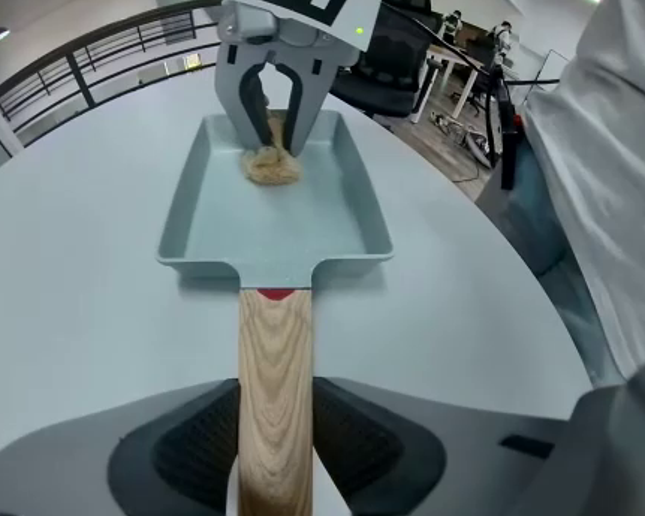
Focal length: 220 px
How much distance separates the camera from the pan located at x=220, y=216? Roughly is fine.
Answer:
19 cm
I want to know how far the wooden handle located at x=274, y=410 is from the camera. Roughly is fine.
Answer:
9 cm
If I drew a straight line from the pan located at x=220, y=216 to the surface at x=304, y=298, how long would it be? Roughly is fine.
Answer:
12 cm
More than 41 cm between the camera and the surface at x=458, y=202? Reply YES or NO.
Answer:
NO
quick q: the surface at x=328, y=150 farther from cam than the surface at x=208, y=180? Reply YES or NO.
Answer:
YES
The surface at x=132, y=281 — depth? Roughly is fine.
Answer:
14 cm
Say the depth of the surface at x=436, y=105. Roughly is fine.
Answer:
229 cm
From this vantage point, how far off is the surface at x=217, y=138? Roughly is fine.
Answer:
23 cm
